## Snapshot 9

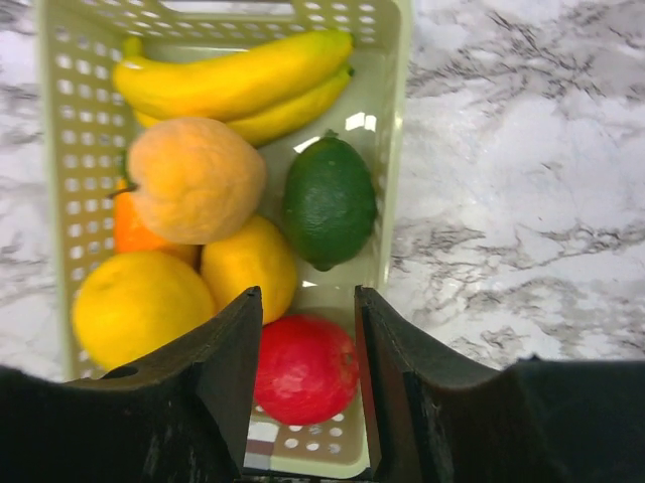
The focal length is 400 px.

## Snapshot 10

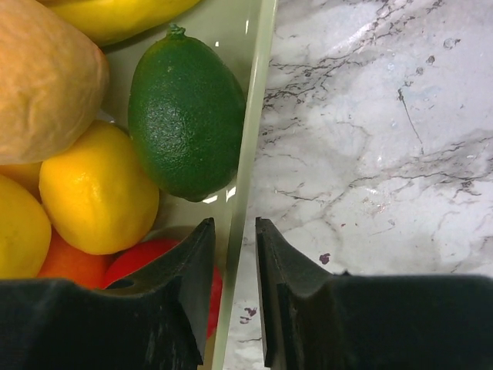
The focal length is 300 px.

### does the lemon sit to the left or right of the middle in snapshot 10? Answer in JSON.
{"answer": "left"}

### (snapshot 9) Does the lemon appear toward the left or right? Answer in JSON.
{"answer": "left"}

